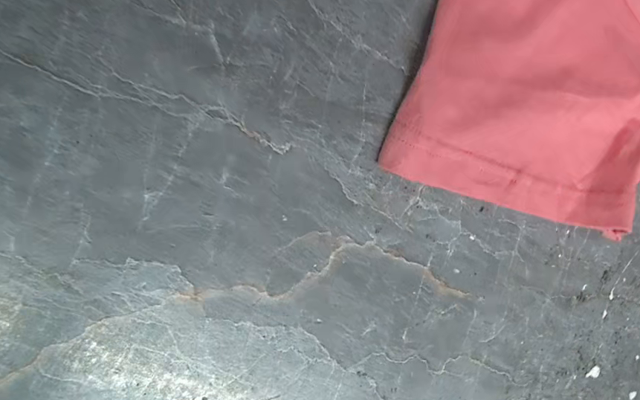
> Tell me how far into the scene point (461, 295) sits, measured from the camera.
26.6 centimetres
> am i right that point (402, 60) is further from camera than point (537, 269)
no
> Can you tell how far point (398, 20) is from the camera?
22.9 centimetres
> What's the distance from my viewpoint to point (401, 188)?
24.5 centimetres
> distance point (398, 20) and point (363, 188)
7.5 centimetres
